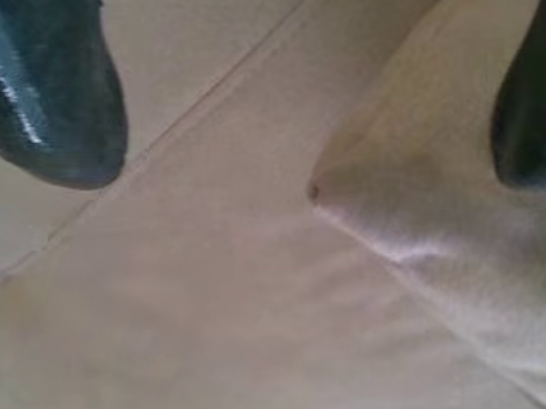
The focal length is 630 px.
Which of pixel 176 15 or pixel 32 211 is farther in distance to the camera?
pixel 32 211

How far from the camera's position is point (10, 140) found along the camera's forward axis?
7.6 cm

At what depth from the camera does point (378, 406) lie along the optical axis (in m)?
0.374

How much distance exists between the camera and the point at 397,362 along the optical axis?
0.345m

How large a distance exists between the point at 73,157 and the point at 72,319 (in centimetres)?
35.8

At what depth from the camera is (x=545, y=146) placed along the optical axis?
3.70 inches

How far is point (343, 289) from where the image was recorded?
0.326m

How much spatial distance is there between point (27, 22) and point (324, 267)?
26.7 centimetres

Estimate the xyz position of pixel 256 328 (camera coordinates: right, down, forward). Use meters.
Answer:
(-0.009, 0.073, 0.365)

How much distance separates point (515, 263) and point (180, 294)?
0.860ft

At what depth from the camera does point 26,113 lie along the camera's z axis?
7.1 cm

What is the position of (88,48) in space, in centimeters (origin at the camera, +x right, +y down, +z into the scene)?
(-2.2, -1.8, 7.5)

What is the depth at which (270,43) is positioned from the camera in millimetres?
258

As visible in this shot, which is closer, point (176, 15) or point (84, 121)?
point (84, 121)

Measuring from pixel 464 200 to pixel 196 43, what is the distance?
6.62 inches

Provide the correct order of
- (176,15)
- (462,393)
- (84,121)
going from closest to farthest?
(84,121) → (176,15) → (462,393)

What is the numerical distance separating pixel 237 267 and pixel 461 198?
22.1cm

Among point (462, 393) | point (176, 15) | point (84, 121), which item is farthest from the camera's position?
point (462, 393)

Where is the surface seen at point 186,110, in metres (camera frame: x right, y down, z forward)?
(-0.039, -0.042, 0.288)

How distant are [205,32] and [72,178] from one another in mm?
181

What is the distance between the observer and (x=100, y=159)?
93 mm

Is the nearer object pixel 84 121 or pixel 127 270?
pixel 84 121

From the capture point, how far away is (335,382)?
374 mm
